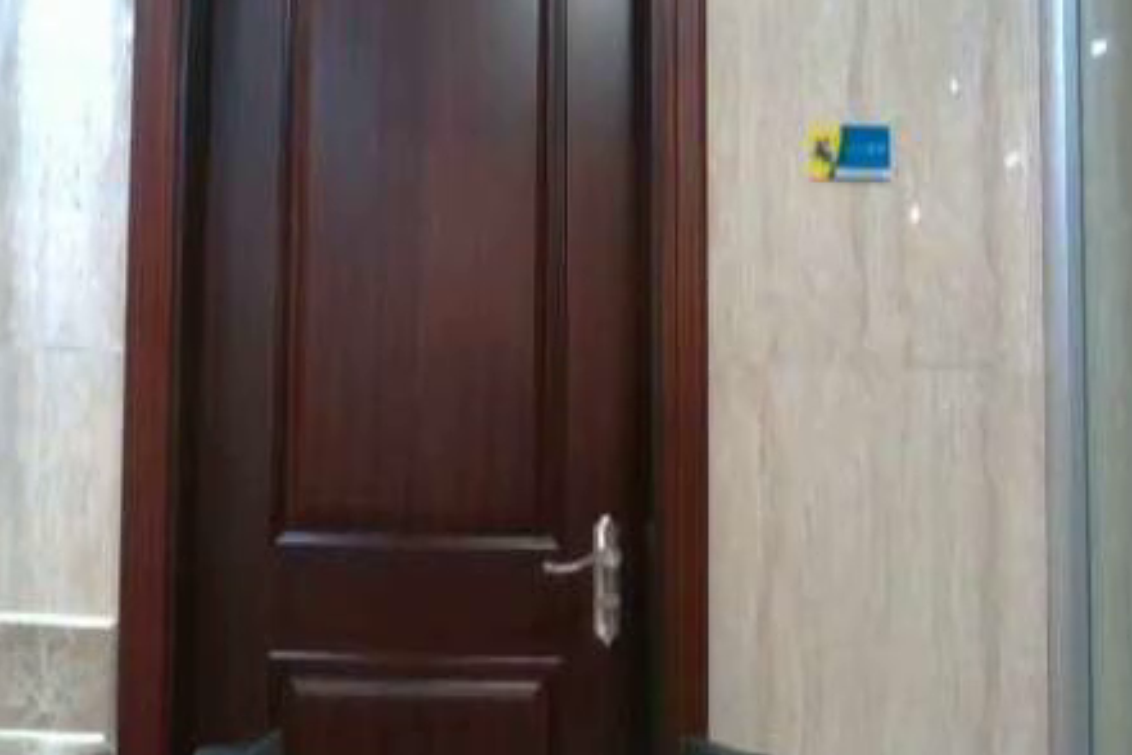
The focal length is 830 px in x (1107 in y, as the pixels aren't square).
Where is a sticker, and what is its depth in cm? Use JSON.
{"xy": [848, 150], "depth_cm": 121.3}
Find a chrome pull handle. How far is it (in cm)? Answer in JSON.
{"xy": [601, 561], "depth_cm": 124.3}
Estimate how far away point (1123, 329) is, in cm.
120.1
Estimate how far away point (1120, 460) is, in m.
1.194
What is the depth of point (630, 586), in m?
1.253
